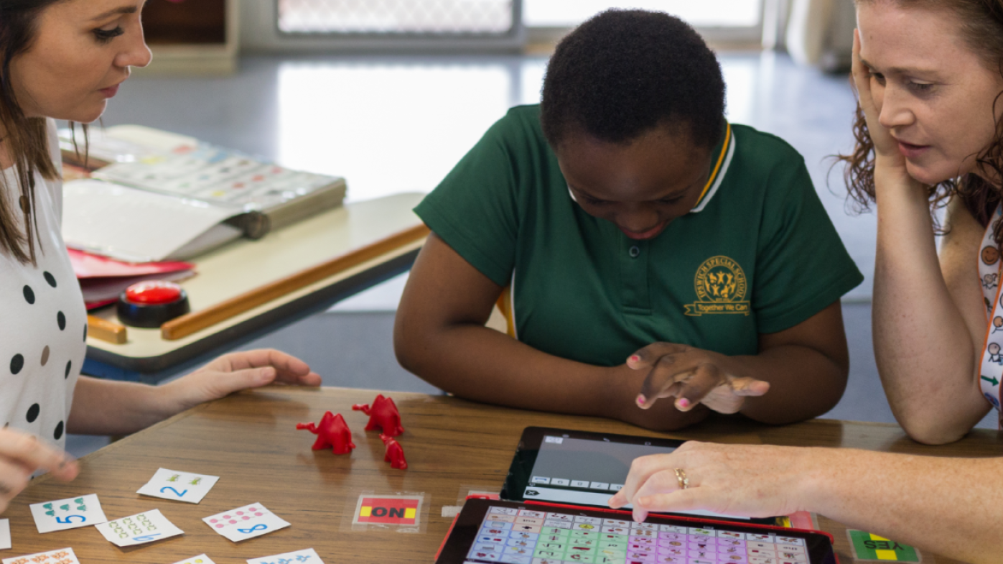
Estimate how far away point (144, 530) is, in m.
1.12
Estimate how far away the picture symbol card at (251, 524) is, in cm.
114.3
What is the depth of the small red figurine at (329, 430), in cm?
129.7
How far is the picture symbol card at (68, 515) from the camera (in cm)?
114.8
